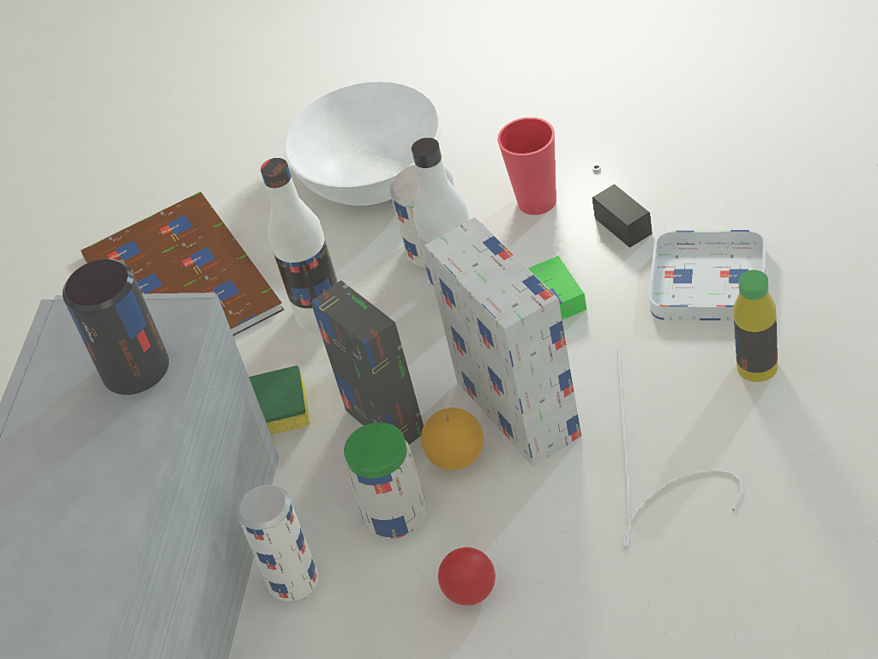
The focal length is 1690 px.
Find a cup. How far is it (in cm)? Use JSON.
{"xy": [530, 163], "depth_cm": 195.9}
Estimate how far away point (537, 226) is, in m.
2.017
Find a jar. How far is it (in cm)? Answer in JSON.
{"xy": [384, 480], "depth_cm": 166.6}
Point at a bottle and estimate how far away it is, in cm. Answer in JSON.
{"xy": [755, 328], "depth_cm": 173.7}
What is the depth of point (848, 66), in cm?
211.8
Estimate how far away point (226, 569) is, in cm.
167.2
